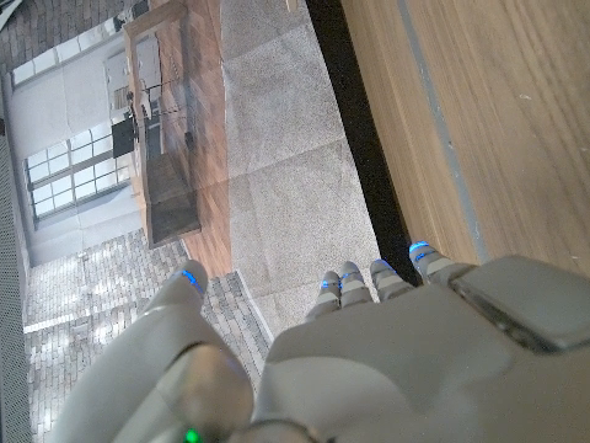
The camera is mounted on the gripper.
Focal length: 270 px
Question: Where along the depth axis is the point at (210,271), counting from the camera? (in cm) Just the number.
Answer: 50.8

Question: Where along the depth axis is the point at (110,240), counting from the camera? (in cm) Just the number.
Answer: 56.3

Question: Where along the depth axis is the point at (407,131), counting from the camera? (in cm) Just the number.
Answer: 36.9

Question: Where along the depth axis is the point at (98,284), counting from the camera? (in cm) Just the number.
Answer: 55.3

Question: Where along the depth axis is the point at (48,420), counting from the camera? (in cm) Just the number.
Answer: 53.2

